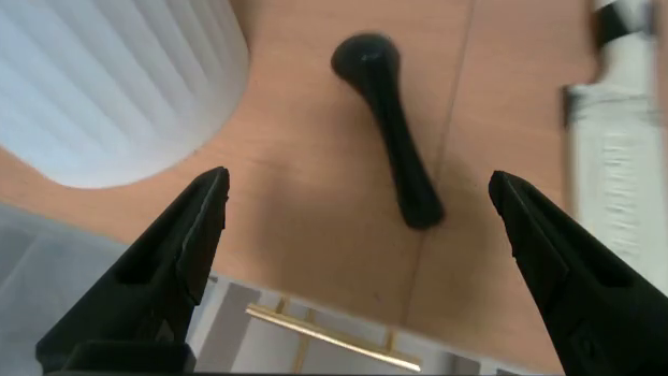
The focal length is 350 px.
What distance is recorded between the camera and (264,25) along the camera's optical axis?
278mm

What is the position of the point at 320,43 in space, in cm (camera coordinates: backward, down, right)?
(-26.9, -11.1, -1.0)

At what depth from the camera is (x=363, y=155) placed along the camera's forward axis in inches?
8.73

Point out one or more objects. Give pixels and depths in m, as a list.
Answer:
- black spoon (390, 129): 0.210 m
- white knife (623, 124): 0.207 m

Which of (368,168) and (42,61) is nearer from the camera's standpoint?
(42,61)

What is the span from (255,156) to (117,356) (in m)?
0.175

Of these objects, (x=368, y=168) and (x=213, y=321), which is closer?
(x=368, y=168)

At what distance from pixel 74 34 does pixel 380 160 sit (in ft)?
0.524

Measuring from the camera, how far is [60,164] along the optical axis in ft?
0.653

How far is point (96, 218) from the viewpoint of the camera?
219 millimetres

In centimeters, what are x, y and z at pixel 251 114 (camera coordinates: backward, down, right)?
(-24.2, -5.0, -5.6)

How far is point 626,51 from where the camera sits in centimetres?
23.3

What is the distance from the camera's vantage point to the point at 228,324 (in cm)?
48.5

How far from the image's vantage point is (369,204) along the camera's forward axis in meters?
0.206

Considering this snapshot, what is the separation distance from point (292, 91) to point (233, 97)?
41 mm

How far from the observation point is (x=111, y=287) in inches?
2.98

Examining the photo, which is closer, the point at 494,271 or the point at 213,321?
the point at 494,271

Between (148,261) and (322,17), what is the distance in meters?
0.252
